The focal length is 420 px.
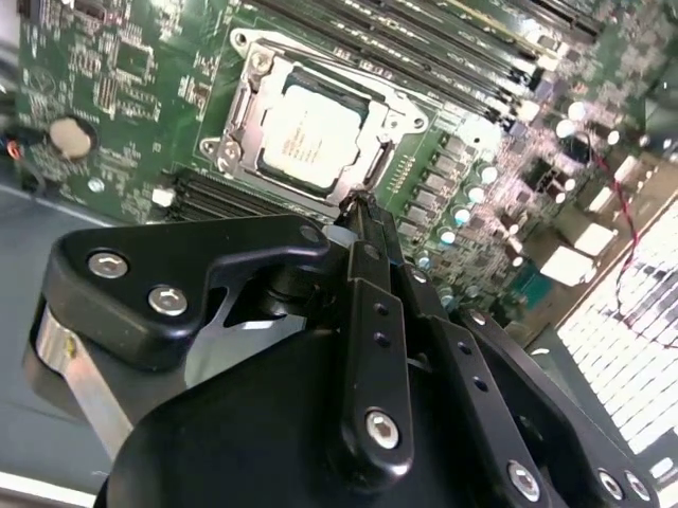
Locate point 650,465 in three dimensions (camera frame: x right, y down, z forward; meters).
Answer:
(0.122, 0.084, 0.162)

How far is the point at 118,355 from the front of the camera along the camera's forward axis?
2.80 inches

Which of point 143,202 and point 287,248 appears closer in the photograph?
point 287,248

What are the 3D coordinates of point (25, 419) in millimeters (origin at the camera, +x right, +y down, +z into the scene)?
(-105, 57, 140)

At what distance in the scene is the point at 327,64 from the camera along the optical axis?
198mm

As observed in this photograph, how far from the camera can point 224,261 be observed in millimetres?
90

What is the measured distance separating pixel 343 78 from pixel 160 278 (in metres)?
0.157

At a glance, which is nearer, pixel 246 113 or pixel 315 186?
pixel 246 113

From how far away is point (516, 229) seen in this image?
232 mm

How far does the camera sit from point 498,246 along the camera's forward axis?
0.250 m

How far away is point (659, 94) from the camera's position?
0.662 feet

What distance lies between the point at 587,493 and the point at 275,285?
0.080 metres

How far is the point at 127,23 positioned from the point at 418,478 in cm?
22.1

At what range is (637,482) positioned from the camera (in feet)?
0.274

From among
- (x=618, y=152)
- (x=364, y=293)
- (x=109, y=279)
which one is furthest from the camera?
(x=618, y=152)

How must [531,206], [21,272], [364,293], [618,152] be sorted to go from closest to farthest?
1. [364,293]
2. [21,272]
3. [618,152]
4. [531,206]

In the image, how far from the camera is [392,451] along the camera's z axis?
0.204ft

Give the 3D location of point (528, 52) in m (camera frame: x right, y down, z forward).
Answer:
(0.089, -0.093, 0.194)

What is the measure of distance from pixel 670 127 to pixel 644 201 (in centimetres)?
3.6

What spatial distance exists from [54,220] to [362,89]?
17.9cm

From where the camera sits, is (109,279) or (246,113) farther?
(246,113)

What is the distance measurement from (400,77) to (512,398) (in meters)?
0.156

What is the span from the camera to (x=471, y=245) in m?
0.250
